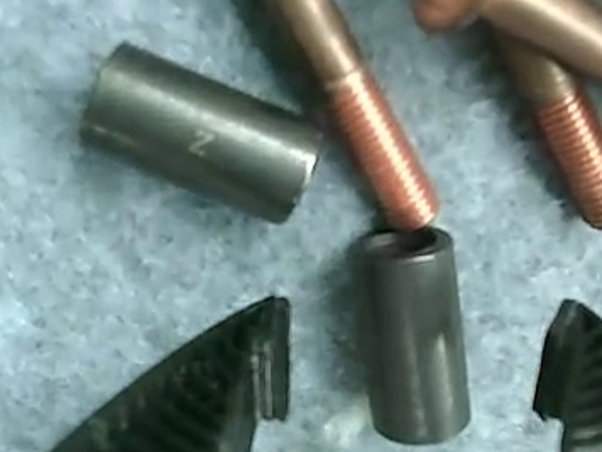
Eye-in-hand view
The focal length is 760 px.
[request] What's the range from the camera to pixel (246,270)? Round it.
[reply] 14 cm
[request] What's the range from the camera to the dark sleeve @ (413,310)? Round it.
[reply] 12 cm
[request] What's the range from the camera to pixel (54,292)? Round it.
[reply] 13 cm
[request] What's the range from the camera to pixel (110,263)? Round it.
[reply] 13 cm
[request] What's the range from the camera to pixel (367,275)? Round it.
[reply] 12 cm
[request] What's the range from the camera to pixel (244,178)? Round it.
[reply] 11 cm
